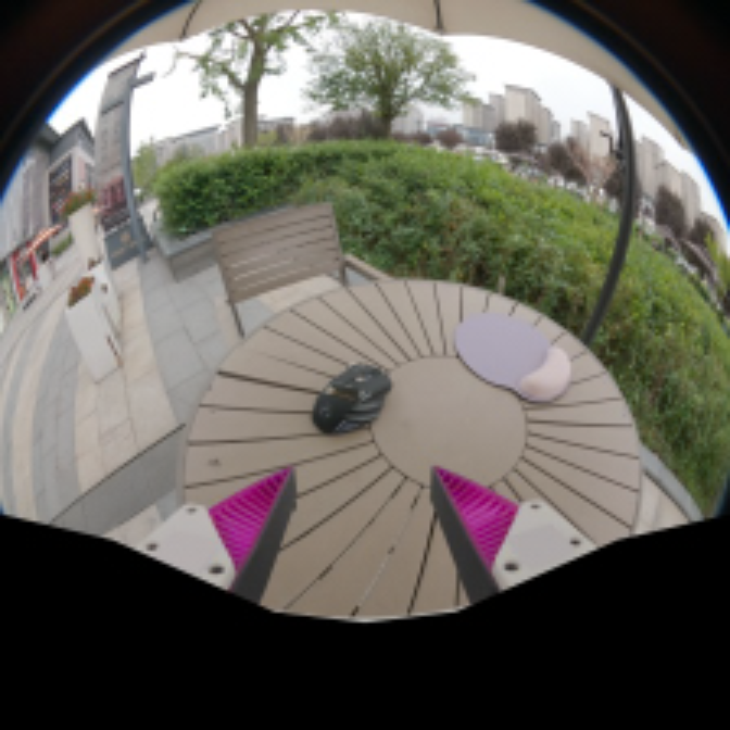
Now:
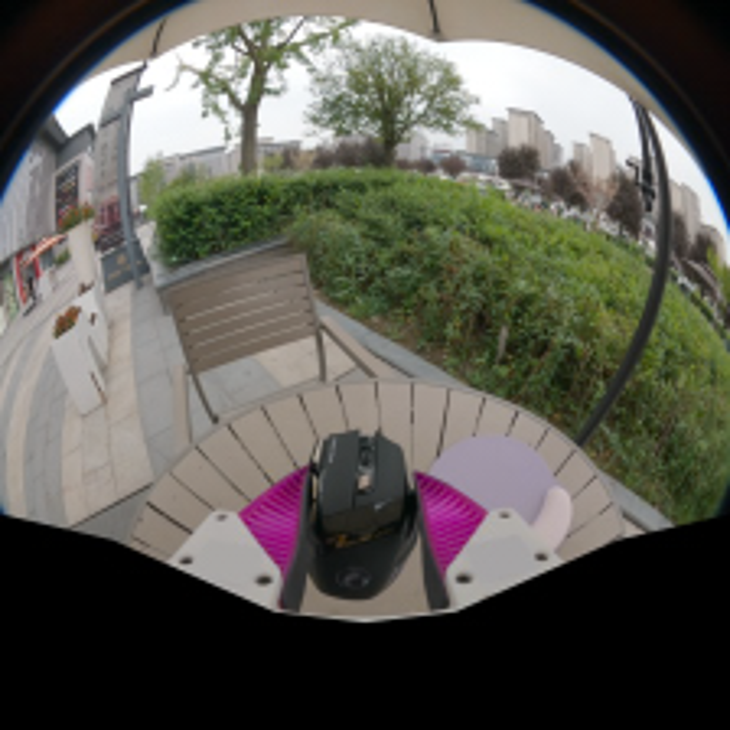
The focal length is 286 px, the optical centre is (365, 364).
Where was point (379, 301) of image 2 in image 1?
[385, 258]
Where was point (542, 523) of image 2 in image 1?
[545, 367]
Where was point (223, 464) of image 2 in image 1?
[292, 333]
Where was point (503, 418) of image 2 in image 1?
[505, 306]
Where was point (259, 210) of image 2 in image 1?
[265, 180]
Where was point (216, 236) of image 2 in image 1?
[224, 205]
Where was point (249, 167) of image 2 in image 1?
[251, 142]
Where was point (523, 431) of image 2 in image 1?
[522, 315]
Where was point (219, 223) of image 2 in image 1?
[227, 193]
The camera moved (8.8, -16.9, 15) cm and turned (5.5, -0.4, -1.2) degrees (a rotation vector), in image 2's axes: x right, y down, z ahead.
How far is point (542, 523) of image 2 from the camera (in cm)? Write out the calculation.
Same point in image 1: (545, 367)
Lens distortion: too large to triangulate
Depth by eye ≈ 29.3 cm
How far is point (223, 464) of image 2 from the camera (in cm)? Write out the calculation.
Same point in image 1: (292, 333)
Lens distortion: too large to triangulate
Depth by eye ≈ 39.3 cm
